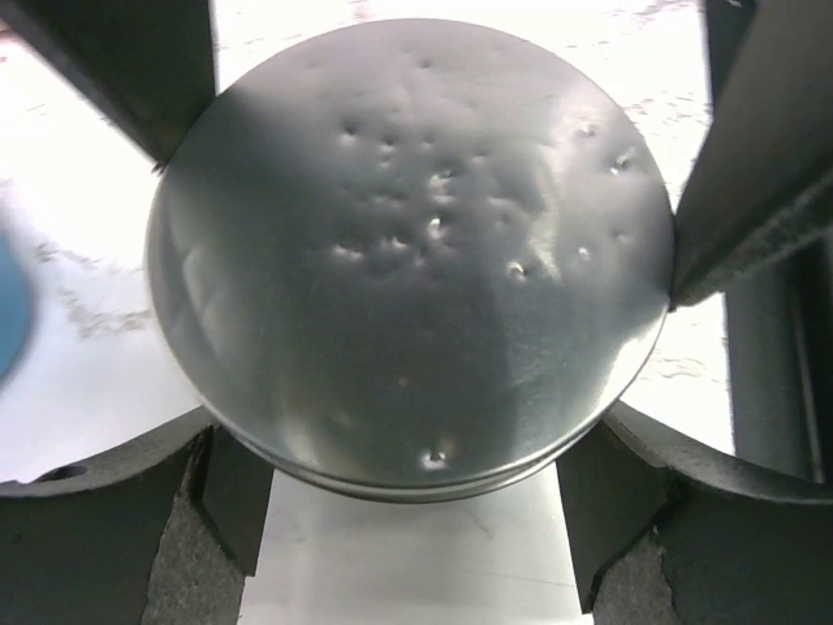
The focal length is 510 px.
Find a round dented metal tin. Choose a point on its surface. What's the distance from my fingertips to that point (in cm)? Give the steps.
Where the fingertips would meet: at (418, 378), depth ~ 14.9 cm
Round dented metal tin: at (411, 240), depth ~ 7.6 cm
Forward = object depth - fingertip depth = 7.6 - 14.9 = -7.3 cm
Right of the fingertips ~ 0.0 cm
Down from the fingertips ~ -3.0 cm
Distance = sqrt(forward**2 + right**2 + down**2) = sqrt((-7.3)**2 + 0.0**2 + (-3.0)**2) = 7.9 cm
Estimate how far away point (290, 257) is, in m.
0.08
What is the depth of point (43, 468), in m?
0.16
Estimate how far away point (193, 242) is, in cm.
7.7
